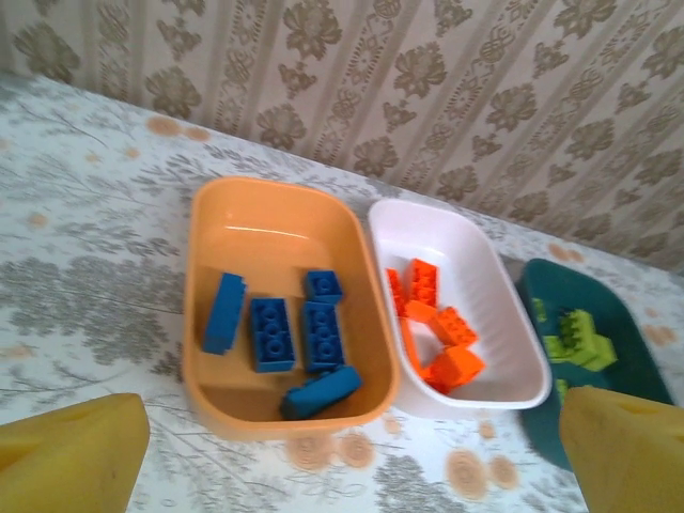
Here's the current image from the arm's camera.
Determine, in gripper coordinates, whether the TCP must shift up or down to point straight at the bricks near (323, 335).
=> It's down.
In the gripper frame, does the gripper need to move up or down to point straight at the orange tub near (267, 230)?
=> Move the gripper down.
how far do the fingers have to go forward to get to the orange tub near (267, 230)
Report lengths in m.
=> 0.350 m or so.
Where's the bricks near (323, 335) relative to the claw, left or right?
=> Easy: left.
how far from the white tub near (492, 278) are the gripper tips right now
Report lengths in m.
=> Close to 0.421 m.
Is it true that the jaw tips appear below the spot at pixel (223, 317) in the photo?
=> Yes.
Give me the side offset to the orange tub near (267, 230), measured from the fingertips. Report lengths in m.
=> Close to 0.088 m left.
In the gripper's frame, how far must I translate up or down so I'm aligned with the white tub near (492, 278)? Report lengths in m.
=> Shift 0.160 m down.
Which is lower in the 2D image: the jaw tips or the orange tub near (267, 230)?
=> In the 2D image, the jaw tips appear lower than the orange tub near (267, 230).
